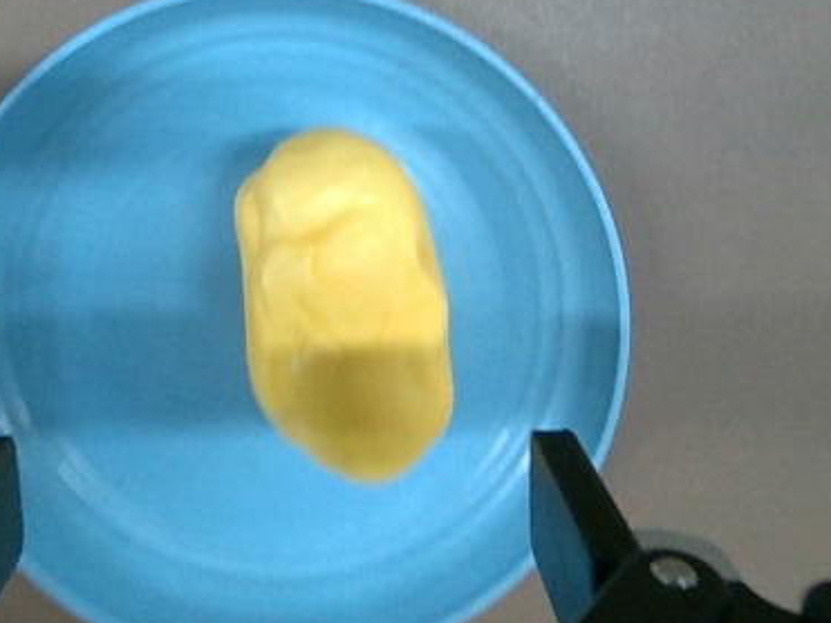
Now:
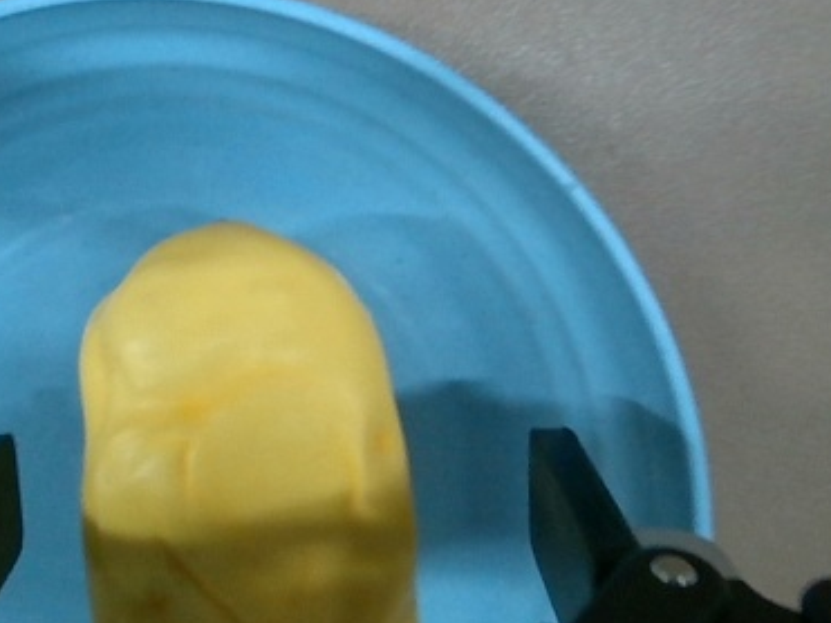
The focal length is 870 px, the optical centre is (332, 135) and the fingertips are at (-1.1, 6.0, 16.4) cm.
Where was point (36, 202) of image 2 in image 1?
[180, 130]
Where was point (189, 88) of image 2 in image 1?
[281, 46]
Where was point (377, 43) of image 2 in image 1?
[409, 13]
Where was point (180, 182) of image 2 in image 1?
[279, 111]
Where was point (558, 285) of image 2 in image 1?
[531, 167]
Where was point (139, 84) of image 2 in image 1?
[247, 45]
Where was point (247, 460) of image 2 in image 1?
[349, 263]
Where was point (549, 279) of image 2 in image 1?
[525, 163]
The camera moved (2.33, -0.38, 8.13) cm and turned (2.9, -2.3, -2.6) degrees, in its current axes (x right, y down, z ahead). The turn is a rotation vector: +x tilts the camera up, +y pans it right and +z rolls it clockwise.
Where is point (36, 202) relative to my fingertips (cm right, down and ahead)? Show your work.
Same point in image 1: (180, 130)
Lens distortion: small
Corrected for the turn = (180, 130) rotated by (-2.9, 2.3, 2.6) degrees = (215, 168)
Disparity in x = 215 − 36 = 179 px
Pixels from centre = 215 − 332 = -117 px
Depth = (focal length × move right − pixels from centre × move ahead) ÷ disparity = (870 × 2.33 − (-117) × 8.13) ÷ 179 = (2027.1 − (-951.21)) ÷ 179 = 2978.31 ÷ 179 = 16.6 cm
Right of the camera = (x − centre x) × depth ÷ focal length = (36 − 332) × 16.6 ÷ 870 = -5.6 cm
Down from the camera = (y − centre y) × depth ÷ focal length = (202 − 135) × 16.6 ÷ 870 = 1.3 cm
From the fingertips = (right, down, depth) − fingertips = (-5.6, 1.3, 16.6) − (-1.1, 6.0, 16.4) = (-4.5, -4.7, 0.2) cm
Between the fingers? no
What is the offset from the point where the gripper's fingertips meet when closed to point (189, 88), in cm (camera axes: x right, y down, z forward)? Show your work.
Same point in image 1: (281, 46)
Lens distortion: small
Corrected for the turn = (281, 46) rotated by (-2.9, 2.3, 2.6) degrees = (319, 89)
Disparity in x = 319 − 189 = 130 px
Pixels from centre = 319 − 332 = -13 px
Depth = (focal length × move right − pixels from centre × move ahead) ÷ disparity = (870 × 2.33 − (-13) × 8.13) ÷ 130 = (2027.1 − (-105.69)) ÷ 130 = 2132.79 ÷ 130 = 16.4 cm
Right of the camera = (x − centre x) × depth ÷ focal length = (189 − 332) × 16.4 ÷ 870 = -2.7 cm
Down from the camera = (y − centre y) × depth ÷ focal length = (88 − 135) × 16.4 ÷ 870 = -0.9 cm
From the fingertips = (right, down, depth) − fingertips = (-2.7, -0.9, 16.4) − (-1.1, 6.0, 16.4) = (-1.6, -6.9, 0.0) cm
Between the fingers? no
